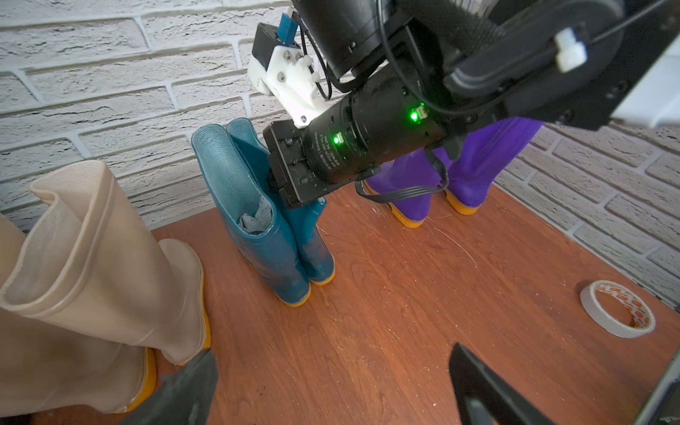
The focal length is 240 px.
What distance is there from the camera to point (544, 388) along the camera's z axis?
1.186ft

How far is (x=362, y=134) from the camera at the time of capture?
179 mm

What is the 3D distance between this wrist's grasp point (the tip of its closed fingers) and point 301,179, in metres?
0.150

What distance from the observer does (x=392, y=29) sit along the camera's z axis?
142 millimetres

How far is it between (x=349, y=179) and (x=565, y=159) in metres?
0.626

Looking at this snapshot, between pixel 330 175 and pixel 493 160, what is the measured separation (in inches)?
16.68

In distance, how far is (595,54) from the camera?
0.114 m

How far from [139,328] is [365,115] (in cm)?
29.3

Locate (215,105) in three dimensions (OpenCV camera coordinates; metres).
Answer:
(-0.241, -0.216, 0.483)

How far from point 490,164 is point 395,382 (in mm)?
425

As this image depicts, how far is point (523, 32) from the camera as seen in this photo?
11.2 centimetres

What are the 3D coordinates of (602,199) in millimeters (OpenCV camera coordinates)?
(590, -41, 524)

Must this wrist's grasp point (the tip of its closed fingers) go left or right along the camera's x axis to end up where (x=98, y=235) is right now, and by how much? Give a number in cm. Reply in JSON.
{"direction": "left", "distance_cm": 20.4}

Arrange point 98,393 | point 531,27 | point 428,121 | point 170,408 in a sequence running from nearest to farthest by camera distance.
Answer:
point 170,408 → point 531,27 → point 428,121 → point 98,393

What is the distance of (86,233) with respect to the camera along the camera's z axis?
0.640ft

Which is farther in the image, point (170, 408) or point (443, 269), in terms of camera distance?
point (443, 269)

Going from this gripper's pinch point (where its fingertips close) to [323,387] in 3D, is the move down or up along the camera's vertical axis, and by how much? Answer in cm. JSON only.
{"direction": "down", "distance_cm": 18.7}

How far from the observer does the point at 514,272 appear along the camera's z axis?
0.486m

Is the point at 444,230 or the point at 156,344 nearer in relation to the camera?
the point at 156,344

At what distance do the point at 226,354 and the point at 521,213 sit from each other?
70.5cm

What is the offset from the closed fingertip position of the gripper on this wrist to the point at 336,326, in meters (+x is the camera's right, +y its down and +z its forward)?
(0.003, 0.123, 0.318)

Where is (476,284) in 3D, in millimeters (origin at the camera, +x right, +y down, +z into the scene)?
(278, 120, 468)

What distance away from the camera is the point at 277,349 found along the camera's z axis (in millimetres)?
388

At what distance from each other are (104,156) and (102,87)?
0.120m

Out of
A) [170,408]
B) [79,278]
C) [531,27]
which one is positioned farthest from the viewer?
[79,278]

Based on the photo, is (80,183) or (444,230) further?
(444,230)

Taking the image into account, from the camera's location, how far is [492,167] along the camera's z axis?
489mm
